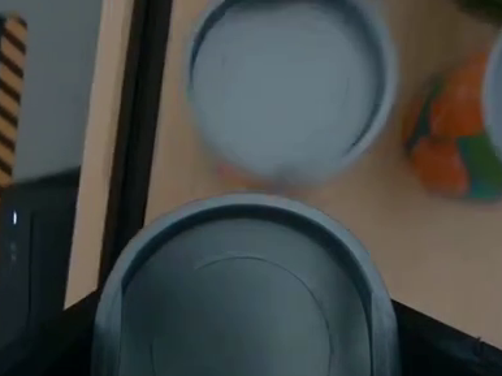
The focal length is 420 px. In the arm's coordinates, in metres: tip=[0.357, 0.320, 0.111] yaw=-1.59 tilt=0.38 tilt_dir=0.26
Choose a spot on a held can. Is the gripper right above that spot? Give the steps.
Held can: at (236, 331)
Spot straight below the gripper: (246, 311)
Gap right in the picture: about -0.001 m
Gap up in the picture: about -0.001 m
Picture right, in the arm's axes = (cos(yaw), sin(yaw)) = (cos(-1.59), sin(-1.59)) = (-0.019, -1.000)
Picture up, in the arm's axes = (-sin(yaw), cos(yaw)) = (1.000, -0.019)
Move = gap right * picture right + gap up * picture up = -0.001 * (-0.019, -1.000) + (-0.001) * (1.000, -0.019) = (-0.001, 0.001) m
Goal = tip + move = (0.357, 0.320) + (-0.001, 0.001) = (0.356, 0.321) m
Distance to move = sqrt((-0.001)^2 + 0.001^2) = 0.001 m
Lined up (within 0.02 m)? 0.001 < 0.02, so yes
